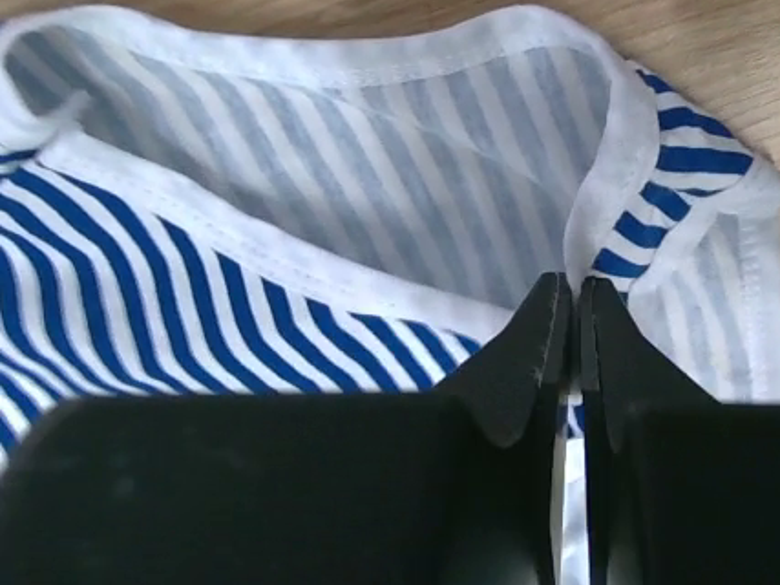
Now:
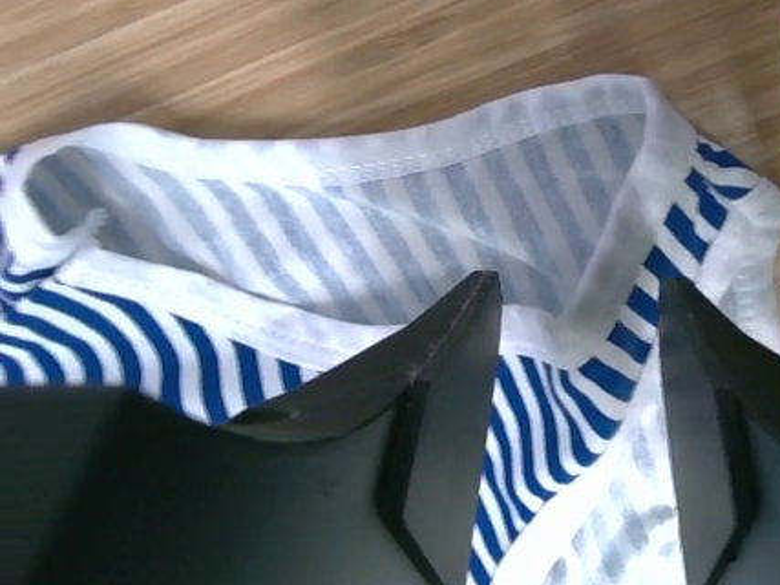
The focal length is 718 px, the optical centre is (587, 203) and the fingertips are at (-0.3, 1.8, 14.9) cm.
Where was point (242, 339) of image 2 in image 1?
[224, 251]
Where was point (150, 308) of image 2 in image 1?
[133, 205]
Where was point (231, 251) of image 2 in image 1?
[226, 143]
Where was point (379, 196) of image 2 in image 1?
[379, 101]
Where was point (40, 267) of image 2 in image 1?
[20, 149]
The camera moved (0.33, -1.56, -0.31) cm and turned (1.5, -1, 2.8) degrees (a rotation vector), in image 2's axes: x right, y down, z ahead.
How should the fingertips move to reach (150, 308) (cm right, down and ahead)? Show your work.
Same point in image 1: (133, 205)
Lens distortion: small
Without the rotation = (133, 205) rotated by (-1.5, 1, -2.8) degrees = (151, 245)
Shift in y = 245 − 308 = -63 px
Pixels from centre = 245 − 203 = 42 px
Depth = (focal length × move down − pixels from centre × move ahead) ÷ shift = (718 × (-1.56) − 42 × (-0.31)) ÷ (-63) = (-1120.08 − (-13.02)) ÷ (-63) = -1107.06 ÷ (-63) = 17.6 cm
Right of the camera = (x − centre x) × depth ÷ focal length = (150 − 587) × 17.6 ÷ 718 = -10.7 cm
Down from the camera = (y − centre y) × depth ÷ focal length = (308 − 203) × 17.6 ÷ 718 = 2.6 cm
Offset = (right, down, depth) − fingertips = (-10.7, 2.6, 17.6) − (-0.3, 1.8, 14.9) = (-10.4, 0.8, 2.7) cm
Between the fingers? no
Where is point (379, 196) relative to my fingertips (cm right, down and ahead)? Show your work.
Same point in image 1: (379, 101)
Lens distortion: small
Without the rotation = (379, 101) rotated by (-1.5, 1, -2.8) degrees = (389, 130)
Shift in y = 130 − 196 = -66 px
Pixels from centre = 130 − 203 = -73 px
Depth = (focal length × move down − pixels from centre × move ahead) ÷ shift = (718 × (-1.56) − (-73) × (-0.31)) ÷ (-66) = (-1120.08 − 22.63) ÷ (-66) = -1142.71 ÷ (-66) = 17.3 cm
Right of the camera = (x − centre x) × depth ÷ focal length = (379 − 587) × 17.3 ÷ 718 = -5.0 cm
Down from the camera = (y − centre y) × depth ÷ focal length = (196 − 203) × 17.3 ÷ 718 = -0.2 cm
Offset = (right, down, depth) − fingertips = (-5.0, -0.2, 17.3) − (-0.3, 1.8, 14.9) = (-4.7, -2.0, 2.4) cm
Between the fingers? no
